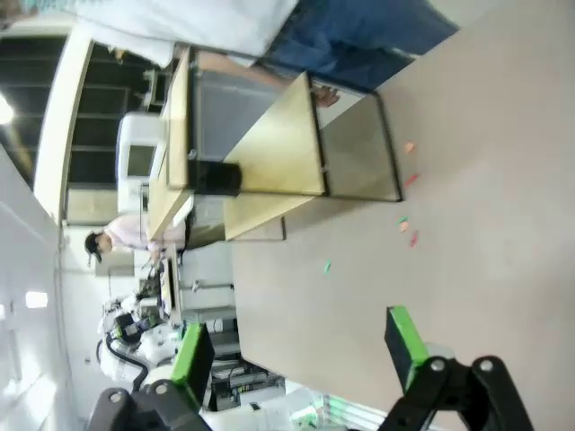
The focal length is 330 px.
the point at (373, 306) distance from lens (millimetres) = 557
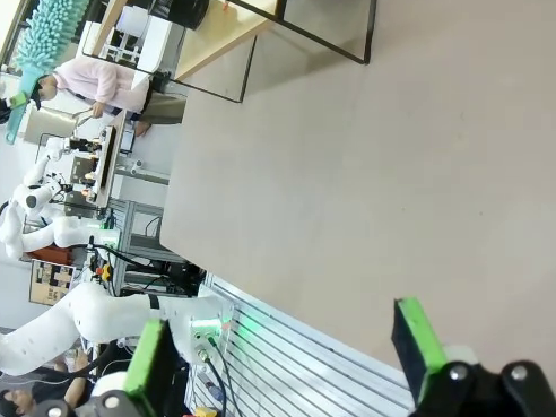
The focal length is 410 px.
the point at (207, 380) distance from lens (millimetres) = 1057
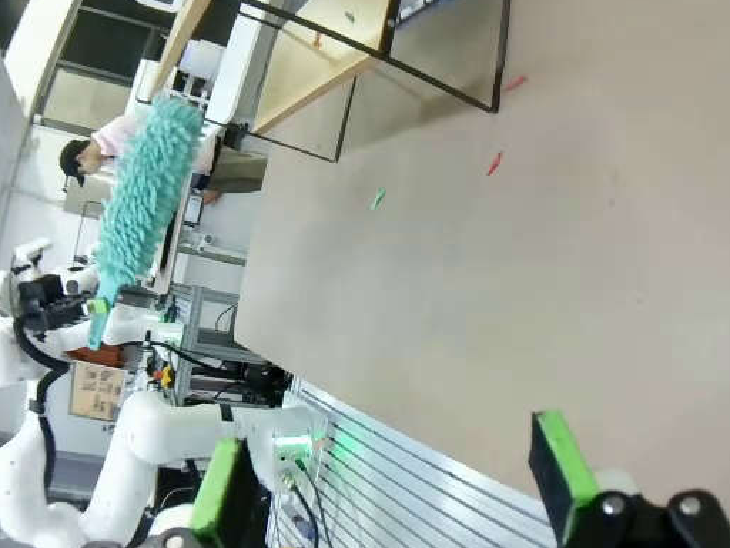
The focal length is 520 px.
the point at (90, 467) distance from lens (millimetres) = 4864
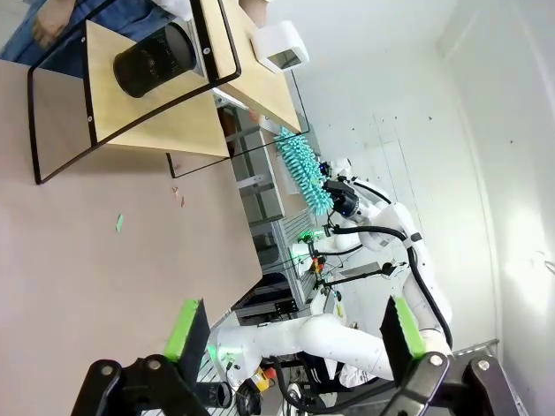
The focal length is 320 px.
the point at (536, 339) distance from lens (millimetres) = 2168
